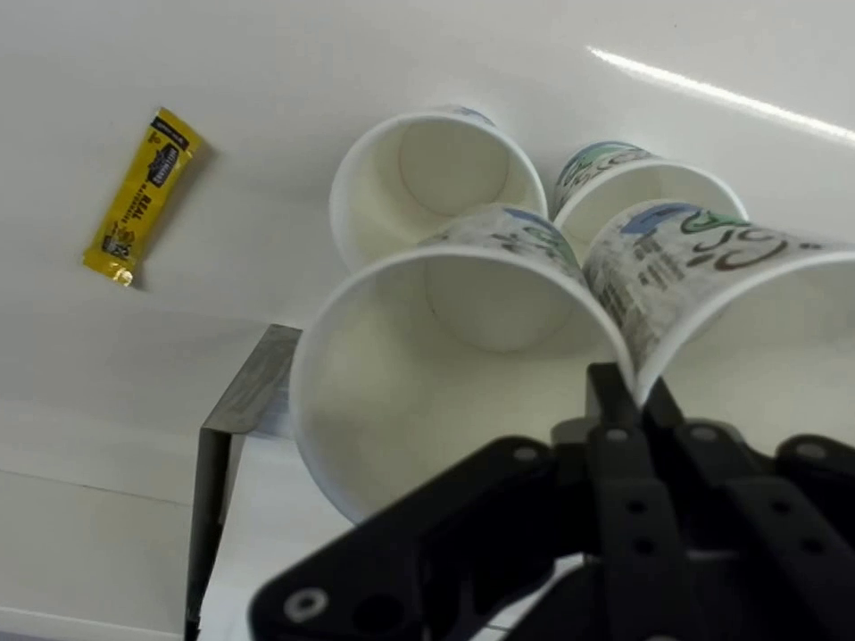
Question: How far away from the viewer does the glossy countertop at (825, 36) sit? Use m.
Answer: about 0.34 m

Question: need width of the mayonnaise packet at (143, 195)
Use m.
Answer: about 0.03 m

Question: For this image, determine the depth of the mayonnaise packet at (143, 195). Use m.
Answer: about 0.36 m

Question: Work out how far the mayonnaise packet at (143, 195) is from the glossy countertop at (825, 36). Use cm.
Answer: about 37 cm

